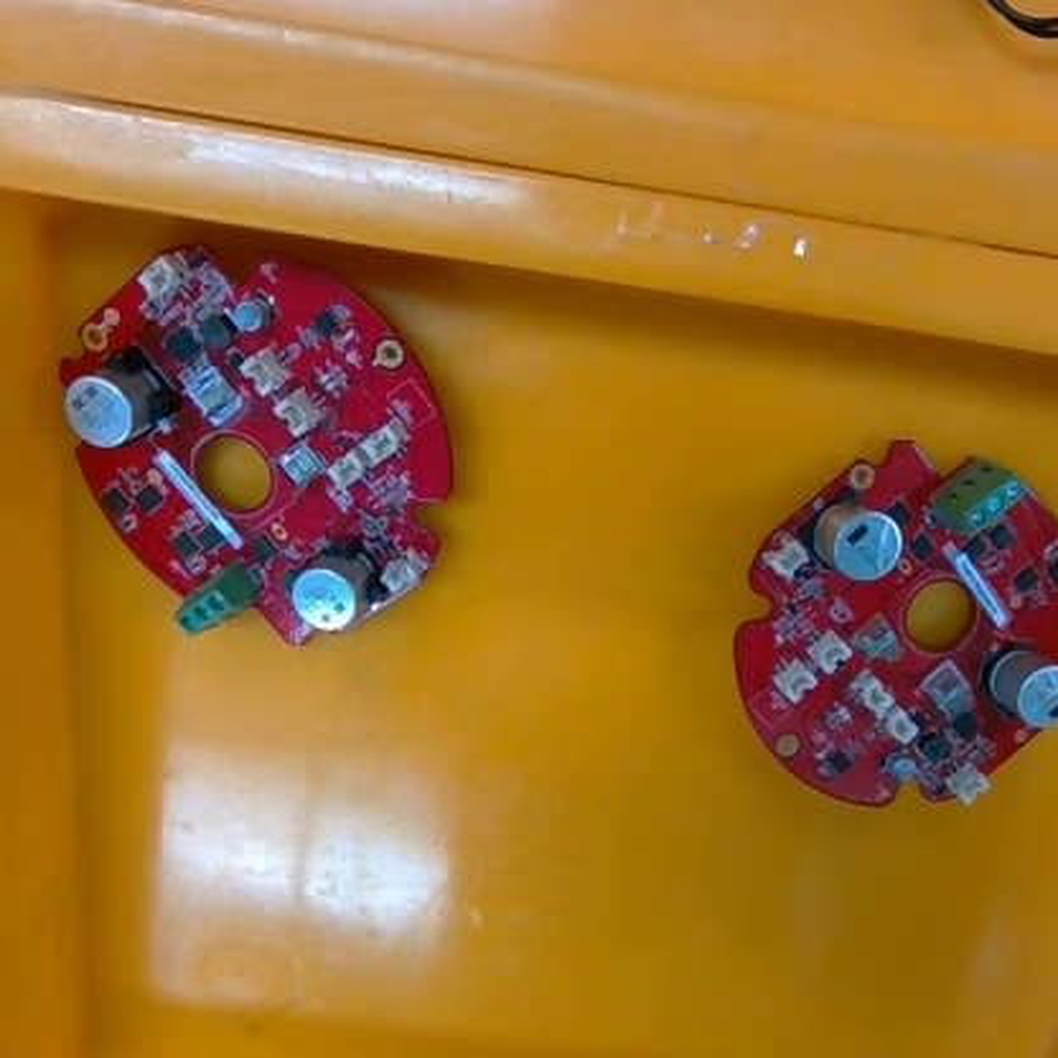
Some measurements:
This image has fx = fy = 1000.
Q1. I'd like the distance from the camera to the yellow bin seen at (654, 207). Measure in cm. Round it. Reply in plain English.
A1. The camera sees the yellow bin seen at (654, 207) at a depth of 16 centimetres.

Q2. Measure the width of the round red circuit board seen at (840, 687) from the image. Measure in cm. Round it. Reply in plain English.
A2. To fit around the round red circuit board seen at (840, 687), the fingers should spread 9 centimetres.

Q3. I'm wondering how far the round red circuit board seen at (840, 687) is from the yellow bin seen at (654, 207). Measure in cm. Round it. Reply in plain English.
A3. A straight line from the yellow bin seen at (654, 207) to the round red circuit board seen at (840, 687) would be 13 centimetres long.

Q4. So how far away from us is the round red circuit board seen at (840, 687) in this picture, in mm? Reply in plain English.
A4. The round red circuit board seen at (840, 687) appears at a camera distance of 250 millimetres.

